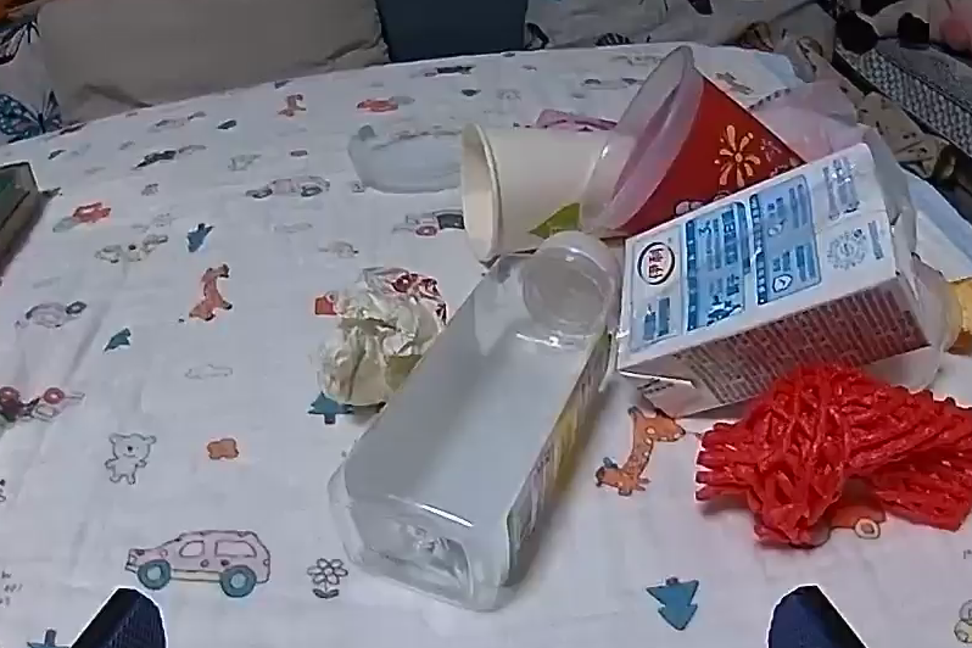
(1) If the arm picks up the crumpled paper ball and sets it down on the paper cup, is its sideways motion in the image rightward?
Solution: yes
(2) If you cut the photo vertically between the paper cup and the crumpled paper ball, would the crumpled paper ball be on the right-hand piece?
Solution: no
